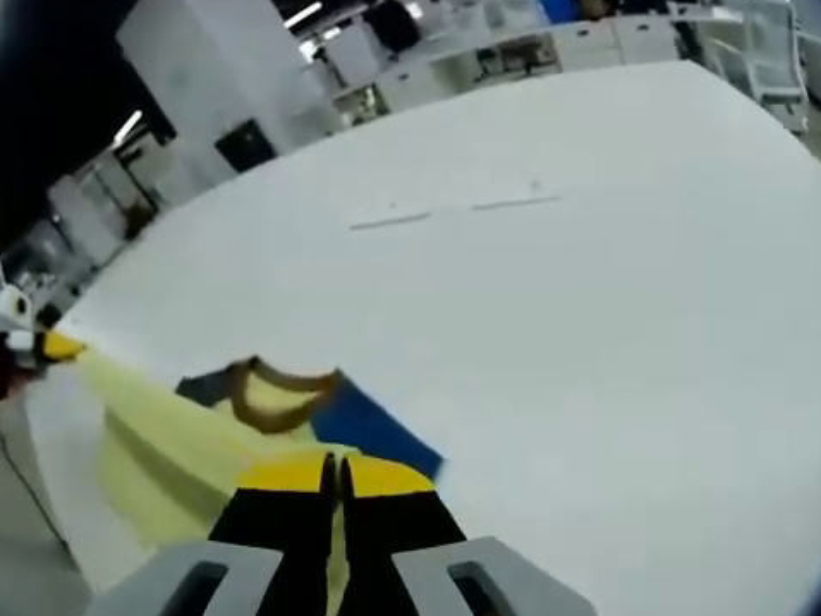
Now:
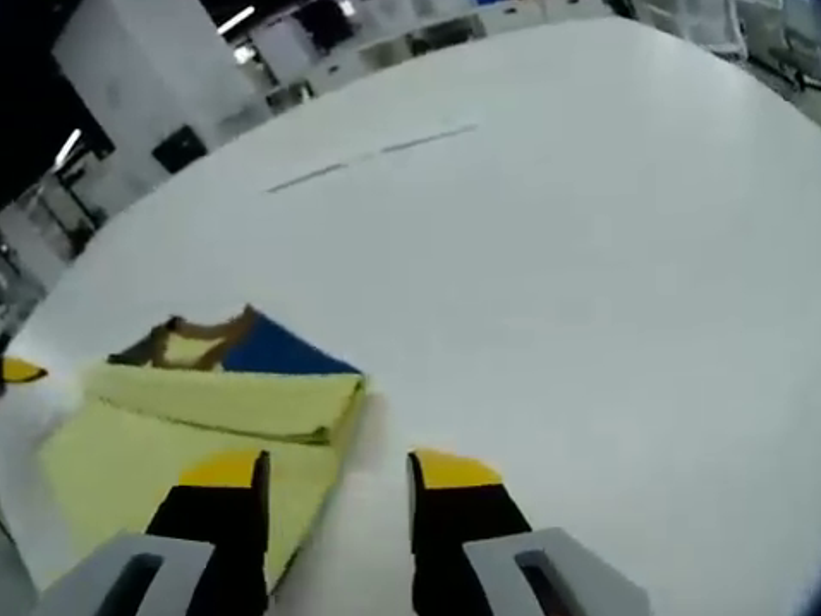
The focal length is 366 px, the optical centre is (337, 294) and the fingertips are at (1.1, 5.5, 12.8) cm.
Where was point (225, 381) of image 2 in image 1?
[312, 442]
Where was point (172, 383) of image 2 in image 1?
[258, 434]
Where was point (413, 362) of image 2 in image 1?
[489, 456]
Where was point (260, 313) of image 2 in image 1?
[350, 380]
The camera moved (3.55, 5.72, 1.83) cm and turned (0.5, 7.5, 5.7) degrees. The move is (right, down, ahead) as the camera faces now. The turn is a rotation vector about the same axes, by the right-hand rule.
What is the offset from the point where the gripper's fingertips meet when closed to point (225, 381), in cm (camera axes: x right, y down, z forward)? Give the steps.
In image 1: (312, 442)
Lens distortion: too large to triangulate
Estimated depth ≈ 22.4 cm
Right of the camera ≈ -7.2 cm
Down from the camera ≈ 5.6 cm
Offset = (right, down, depth) - fingertips = (-7.2, 5.6, 22.4) - (1.1, 5.5, 12.8) = (-8.3, 0.1, 9.6) cm
If I closed now, would that point be between the fingertips? no
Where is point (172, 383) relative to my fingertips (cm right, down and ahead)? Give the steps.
In image 1: (258, 434)
Lens distortion: large, but it has little effect on this depth
With the camera's turn undone = (258, 434) rotated by (-0.5, -7.5, -5.7) degrees = (221, 453)
Shift in y = 453 - 383 = 70 px
Pixels from centre = 453 - 294 = 159 px
Depth = (focal length × move down - pixels from centre × move ahead) / shift = (366 × 5.72 - 159 × 1.83) / 70 = (2093.52 - 290.97) / 70 = 1802.55 / 70 = 25.8 cm
Right of the camera ≈ -12.8 cm
Down from the camera ≈ 6.9 cm
Offset = (right, down, depth) - fingertips = (-12.8, 6.9, 25.8) - (1.1, 5.5, 12.8) = (-13.9, 1.4, 13.0) cm
If I closed now, would that point be between the fingertips? no
